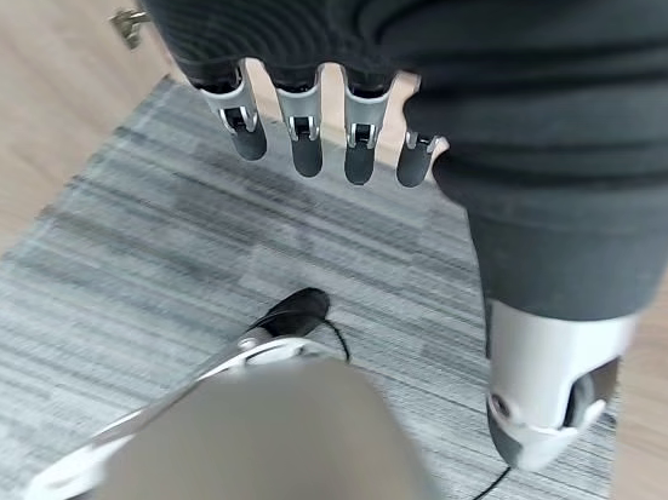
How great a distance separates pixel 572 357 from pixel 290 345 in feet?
0.607

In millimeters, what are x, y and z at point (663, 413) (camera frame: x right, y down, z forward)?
(457, 227, 519)

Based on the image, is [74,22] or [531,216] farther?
[74,22]

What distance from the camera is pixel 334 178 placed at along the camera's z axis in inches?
25.15

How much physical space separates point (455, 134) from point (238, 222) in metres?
0.579

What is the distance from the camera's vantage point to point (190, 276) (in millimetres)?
595

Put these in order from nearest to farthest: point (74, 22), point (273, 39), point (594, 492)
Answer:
point (273, 39) < point (74, 22) < point (594, 492)

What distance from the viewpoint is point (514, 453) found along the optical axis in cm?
9.3

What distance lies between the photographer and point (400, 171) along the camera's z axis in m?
0.172

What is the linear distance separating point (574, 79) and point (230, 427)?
0.169m

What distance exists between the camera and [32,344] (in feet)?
1.837

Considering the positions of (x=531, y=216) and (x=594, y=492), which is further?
(x=594, y=492)

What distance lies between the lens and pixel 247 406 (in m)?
0.177

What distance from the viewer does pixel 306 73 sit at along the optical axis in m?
0.128

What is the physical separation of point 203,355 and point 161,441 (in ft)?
1.479

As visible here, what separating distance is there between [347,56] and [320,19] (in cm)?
1.3

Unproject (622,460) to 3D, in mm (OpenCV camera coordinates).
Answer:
(434, 318, 561)

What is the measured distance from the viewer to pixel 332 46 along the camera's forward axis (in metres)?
0.077

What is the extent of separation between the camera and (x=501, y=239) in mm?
64

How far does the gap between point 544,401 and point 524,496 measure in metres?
0.720

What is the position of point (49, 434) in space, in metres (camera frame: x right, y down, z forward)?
(-0.419, 0.271, 0.550)

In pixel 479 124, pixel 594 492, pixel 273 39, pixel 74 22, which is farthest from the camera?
pixel 594 492

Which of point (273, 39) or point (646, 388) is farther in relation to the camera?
point (646, 388)
